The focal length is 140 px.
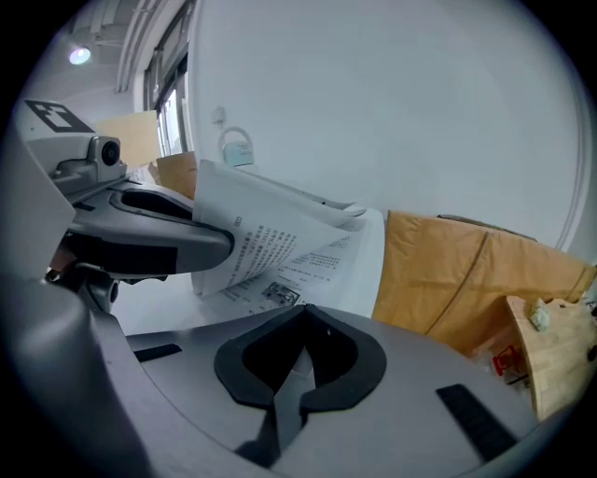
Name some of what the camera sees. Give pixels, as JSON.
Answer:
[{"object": "printed page", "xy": [261, 244]}]

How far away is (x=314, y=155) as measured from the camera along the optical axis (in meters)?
0.505

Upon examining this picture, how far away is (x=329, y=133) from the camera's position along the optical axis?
43.8 centimetres

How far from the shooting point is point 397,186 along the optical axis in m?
0.423

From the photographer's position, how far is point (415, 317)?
49.4cm

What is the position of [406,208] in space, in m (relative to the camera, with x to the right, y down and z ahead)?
(0.372, -0.105, 0.441)

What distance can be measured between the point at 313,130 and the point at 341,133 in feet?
0.359

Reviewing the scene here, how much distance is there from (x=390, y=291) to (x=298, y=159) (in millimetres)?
658

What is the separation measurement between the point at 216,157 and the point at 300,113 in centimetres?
62.7

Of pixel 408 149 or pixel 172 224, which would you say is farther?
pixel 408 149

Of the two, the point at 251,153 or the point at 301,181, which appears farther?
the point at 301,181

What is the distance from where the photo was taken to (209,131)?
0.672 m

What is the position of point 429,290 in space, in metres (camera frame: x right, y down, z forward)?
(0.498, 0.211, 0.427)

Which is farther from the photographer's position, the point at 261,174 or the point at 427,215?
the point at 261,174

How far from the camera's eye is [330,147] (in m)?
0.464

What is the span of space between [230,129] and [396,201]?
542mm

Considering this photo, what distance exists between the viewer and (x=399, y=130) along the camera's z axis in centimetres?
33.3

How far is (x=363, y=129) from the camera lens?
384 mm
